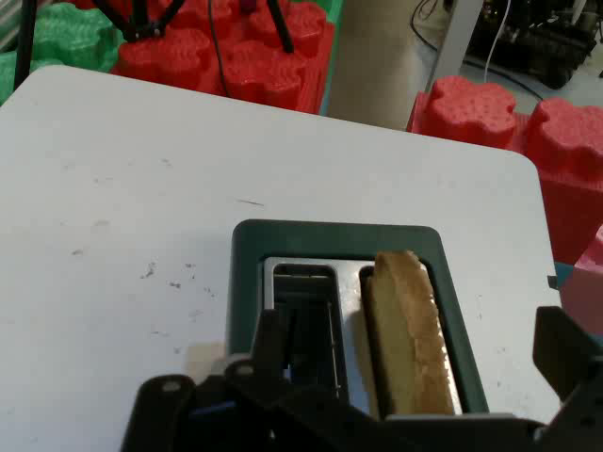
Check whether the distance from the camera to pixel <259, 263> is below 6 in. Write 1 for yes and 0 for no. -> 0
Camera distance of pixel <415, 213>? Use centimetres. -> I'd say 59.7 cm.
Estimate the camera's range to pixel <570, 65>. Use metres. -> Roughly 1.832 m from the viewpoint.
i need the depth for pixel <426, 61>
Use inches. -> Pixel <426, 61> sits about 75.4 in away.
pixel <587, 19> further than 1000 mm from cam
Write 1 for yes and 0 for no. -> 1
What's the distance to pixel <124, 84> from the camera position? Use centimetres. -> It's 69.8 cm away.
